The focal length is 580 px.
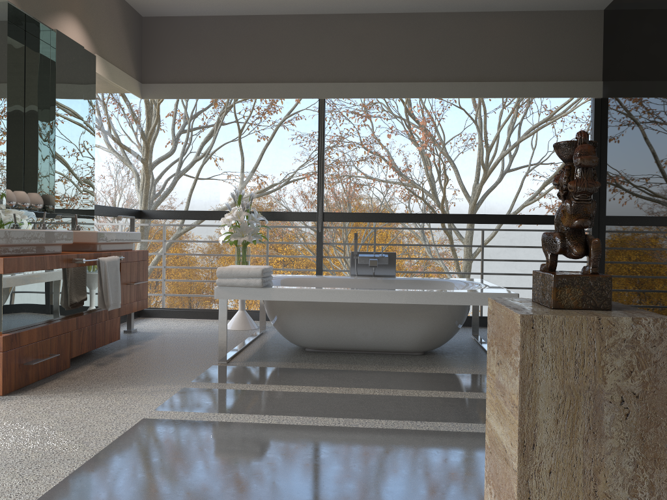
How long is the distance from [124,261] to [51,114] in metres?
1.18

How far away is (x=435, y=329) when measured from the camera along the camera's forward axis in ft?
13.1

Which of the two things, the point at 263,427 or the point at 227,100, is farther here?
the point at 227,100

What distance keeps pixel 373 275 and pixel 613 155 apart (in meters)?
2.38

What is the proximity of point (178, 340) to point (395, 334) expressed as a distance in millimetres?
1752

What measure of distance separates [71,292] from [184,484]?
2.15m

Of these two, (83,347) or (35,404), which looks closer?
(35,404)

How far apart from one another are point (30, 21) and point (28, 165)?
994 mm

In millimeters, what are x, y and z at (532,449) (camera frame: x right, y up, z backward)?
(381, -393, -1106)

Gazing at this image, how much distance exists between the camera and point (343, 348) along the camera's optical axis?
4143mm

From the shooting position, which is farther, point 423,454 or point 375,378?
point 375,378

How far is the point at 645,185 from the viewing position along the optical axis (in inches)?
177

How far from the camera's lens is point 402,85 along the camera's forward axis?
5.53 metres

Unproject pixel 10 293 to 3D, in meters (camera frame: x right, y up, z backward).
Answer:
(-1.72, -0.27, -3.08)

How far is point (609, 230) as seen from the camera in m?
5.17

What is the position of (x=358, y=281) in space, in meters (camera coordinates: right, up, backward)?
(0.21, -0.31, -4.86)

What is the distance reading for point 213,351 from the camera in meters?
4.18

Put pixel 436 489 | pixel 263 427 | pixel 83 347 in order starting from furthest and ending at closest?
pixel 83 347
pixel 263 427
pixel 436 489

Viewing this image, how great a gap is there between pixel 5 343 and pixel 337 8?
13.4ft

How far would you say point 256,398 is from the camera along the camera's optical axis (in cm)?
298

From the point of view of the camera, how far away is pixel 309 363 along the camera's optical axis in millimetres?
3822

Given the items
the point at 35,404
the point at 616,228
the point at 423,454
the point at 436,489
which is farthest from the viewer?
the point at 616,228

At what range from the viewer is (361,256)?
5020 mm
